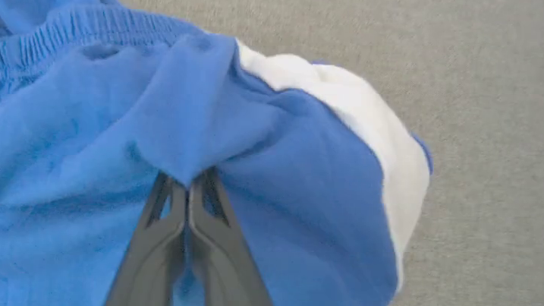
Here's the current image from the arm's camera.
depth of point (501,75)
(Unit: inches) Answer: 11.6in
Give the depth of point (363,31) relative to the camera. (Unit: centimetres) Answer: 27.6cm
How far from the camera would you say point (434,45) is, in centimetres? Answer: 28.7cm
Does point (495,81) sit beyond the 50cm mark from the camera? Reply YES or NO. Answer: NO
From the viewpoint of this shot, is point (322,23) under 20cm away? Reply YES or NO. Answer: NO
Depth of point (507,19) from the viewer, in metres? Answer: 0.316m
